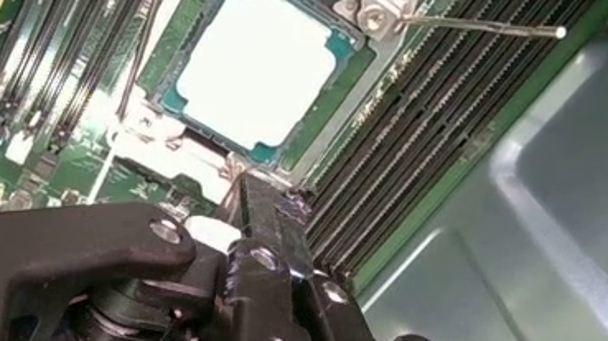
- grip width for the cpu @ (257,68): 4 centimetres
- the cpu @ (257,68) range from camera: 22 centimetres
